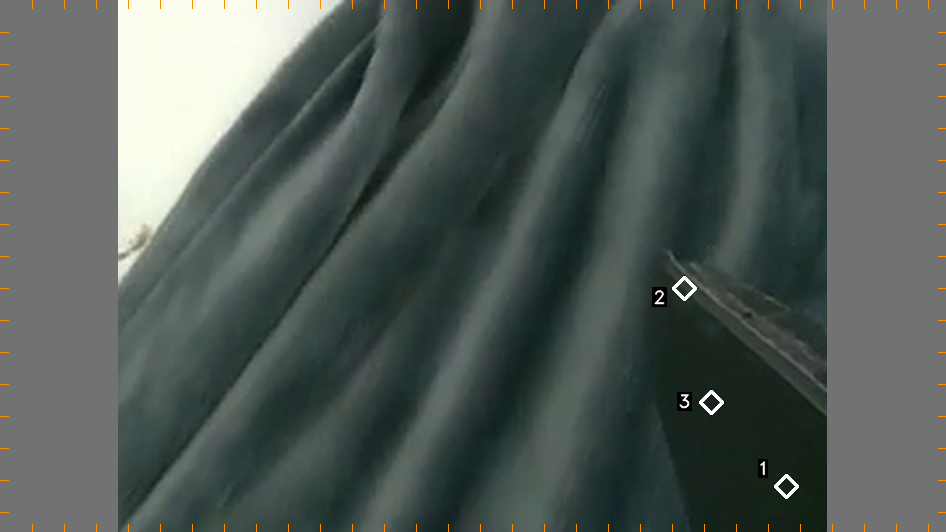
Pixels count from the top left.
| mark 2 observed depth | 5 in |
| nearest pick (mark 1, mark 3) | mark 1 |
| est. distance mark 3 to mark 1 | 1 in |
